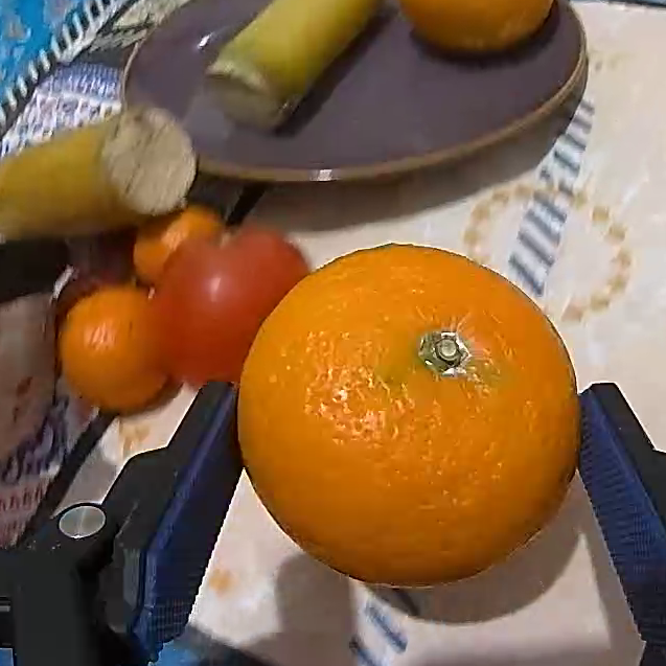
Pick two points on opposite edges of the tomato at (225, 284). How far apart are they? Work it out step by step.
Physical size: about 4.6 cm
Endpoints: (170, 368), (263, 228)
Apparent size = sqrt((263 - 170)^2 + (368 - 228)^2) = 168 px
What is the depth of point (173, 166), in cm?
19.1
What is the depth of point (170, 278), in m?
0.165
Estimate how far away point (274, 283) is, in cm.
16.2
